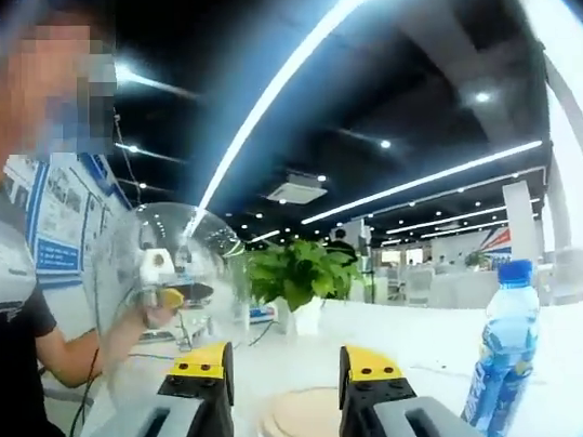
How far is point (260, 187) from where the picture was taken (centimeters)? Approximately 442.7 centimeters.
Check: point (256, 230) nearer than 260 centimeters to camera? No.
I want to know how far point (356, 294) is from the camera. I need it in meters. Approximately 3.677 meters.
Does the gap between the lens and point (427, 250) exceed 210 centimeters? Yes.
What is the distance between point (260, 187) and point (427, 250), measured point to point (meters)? Approximately 3.994 meters.
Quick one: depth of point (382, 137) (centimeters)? Approximately 295.7 centimeters.
